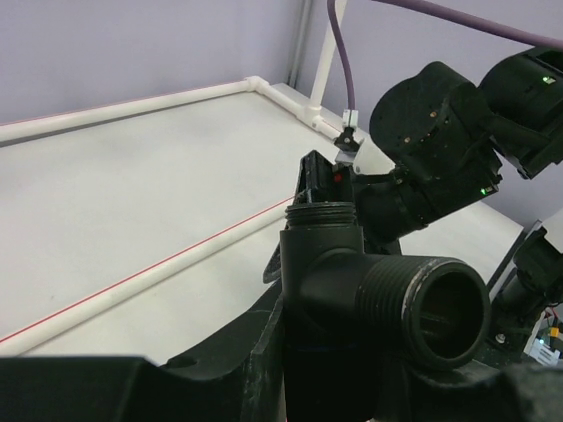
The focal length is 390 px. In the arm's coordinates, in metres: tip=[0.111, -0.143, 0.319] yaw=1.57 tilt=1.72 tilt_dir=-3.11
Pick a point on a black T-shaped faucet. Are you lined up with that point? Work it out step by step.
Black T-shaped faucet: pixel (370, 300)
Going straight down, the gripper lands: below the picture
Error right in the picture ≈ -0.004 m
Error up in the picture ≈ -0.049 m, after correcting for the viewing angle (in raw pixels, the point is above the landing spot)
Picture right, in the arm's axes = (cos(yaw), sin(yaw)) = (cos(1.57), sin(1.57)) = (0.001, 1.000)
Picture up, in the arm's axes = (-sin(yaw), cos(yaw)) = (-1.000, 0.001)
Move = error right · picture right + error up · picture up = -0.004 · (0.001, 1.000) + (-0.049) · (-1.000, 0.001) = (0.049, -0.004) m
Target = tip + move = (0.111, -0.143) + (0.049, -0.004) = (0.160, -0.147) m
Distance to move = √(0.049² + (-0.004)²) = 0.049 m
Lined up (within 0.02 m)? 0.049 ≥ 0.02, so no
